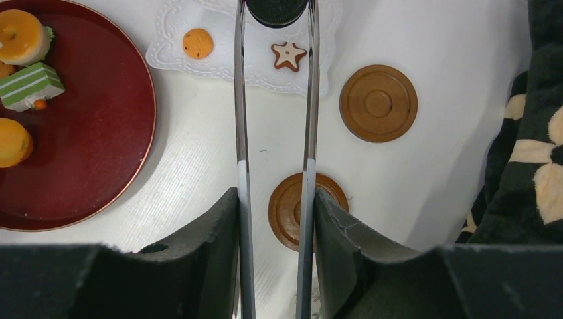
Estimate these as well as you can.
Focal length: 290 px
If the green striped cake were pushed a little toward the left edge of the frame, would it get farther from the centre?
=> Yes.
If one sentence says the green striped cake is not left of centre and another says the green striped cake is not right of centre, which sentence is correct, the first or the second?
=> The second.
